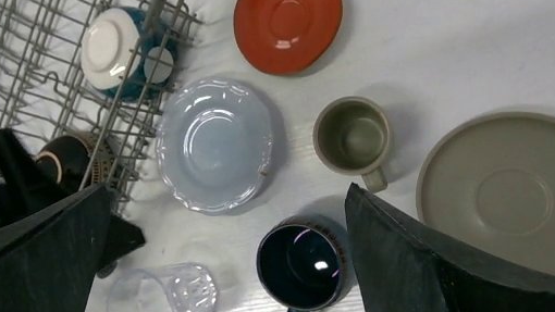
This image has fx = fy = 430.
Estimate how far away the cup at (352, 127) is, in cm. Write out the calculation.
Actual span ≈ 6.6 cm
Opposite edges: (348, 174), (356, 97)
Apparent span = √((356 - 348)² + (174 - 97)²) = 77 px
Distance from the camera = focal length × actual span / apparent span = 430 × 6.6 / 77 = 36.9 cm
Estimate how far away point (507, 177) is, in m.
0.346
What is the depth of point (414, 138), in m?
0.387
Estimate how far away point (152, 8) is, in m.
0.419
